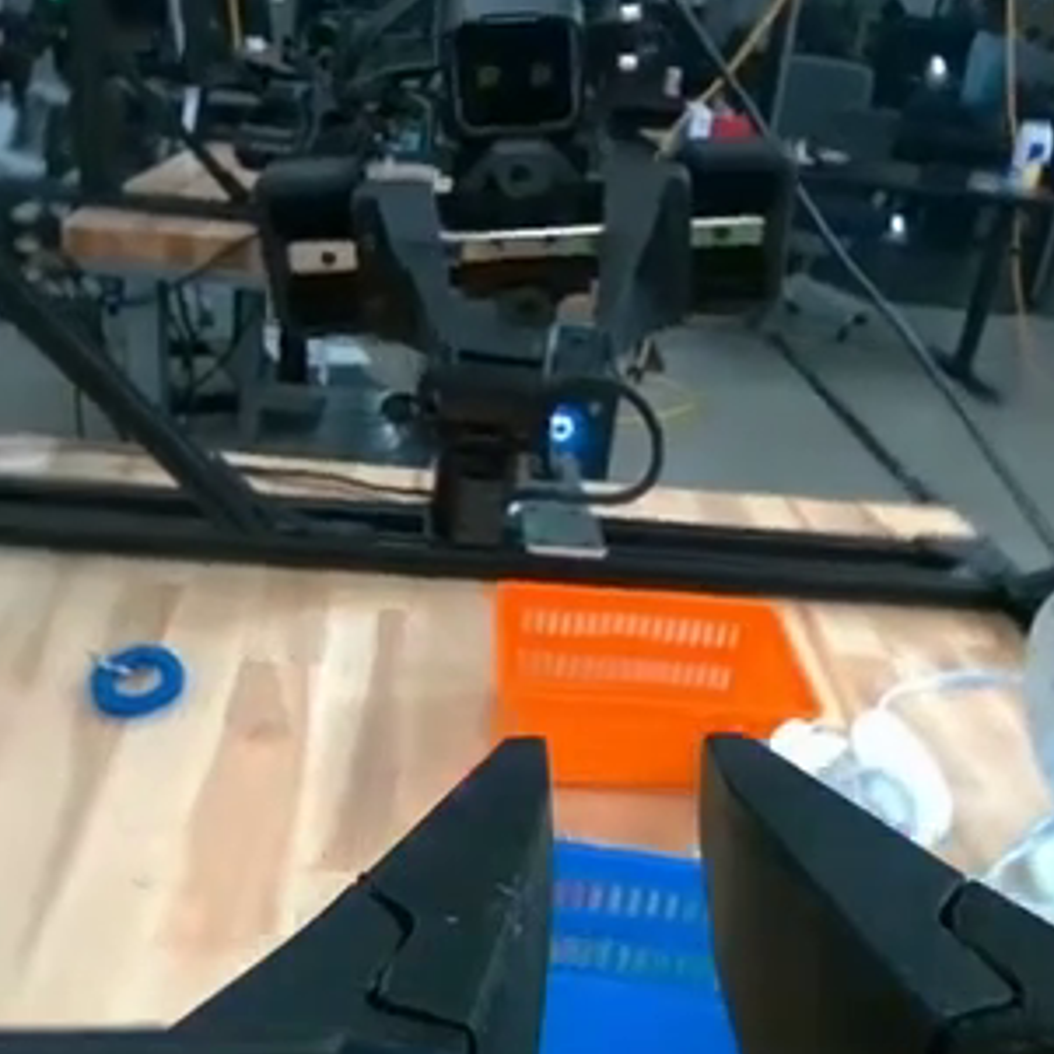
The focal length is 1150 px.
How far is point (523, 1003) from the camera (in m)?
0.080
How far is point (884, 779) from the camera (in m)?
0.513
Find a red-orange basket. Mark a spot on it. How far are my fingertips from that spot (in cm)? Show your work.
Where the fingertips would meet: pixel (652, 806), depth ≈ 10.9 cm
Red-orange basket: pixel (635, 670), depth ≈ 62.5 cm
Forward = object depth - fingertip depth = 62.5 - 10.9 = 51.6 cm
Right of the fingertips ≈ 4.1 cm
Down from the fingertips ≈ 1.4 cm
Total distance = sqrt(forward^2 + right^2 + down^2) = sqrt(51.6^2 + 4.1^2 + 1.4^2) = 51.8 cm
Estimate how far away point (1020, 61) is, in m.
3.854
